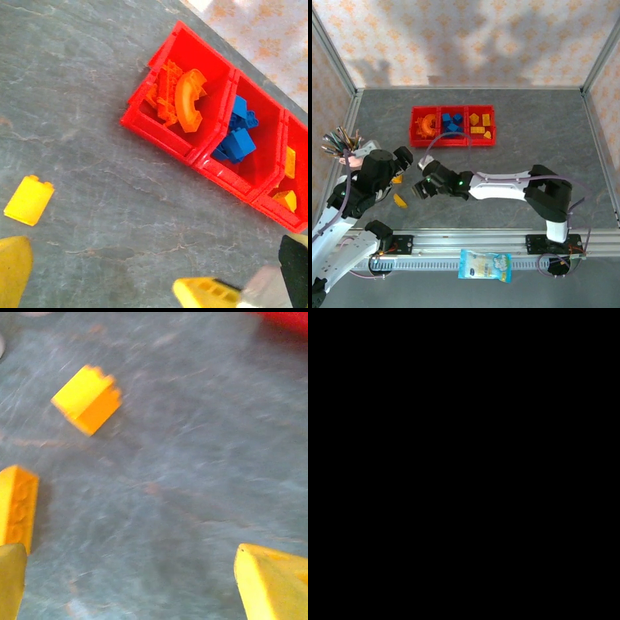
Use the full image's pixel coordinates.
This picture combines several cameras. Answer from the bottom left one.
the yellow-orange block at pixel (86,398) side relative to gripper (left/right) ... left
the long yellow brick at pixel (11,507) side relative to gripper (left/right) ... left
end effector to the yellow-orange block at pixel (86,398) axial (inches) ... 5
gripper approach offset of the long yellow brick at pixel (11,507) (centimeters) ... 8
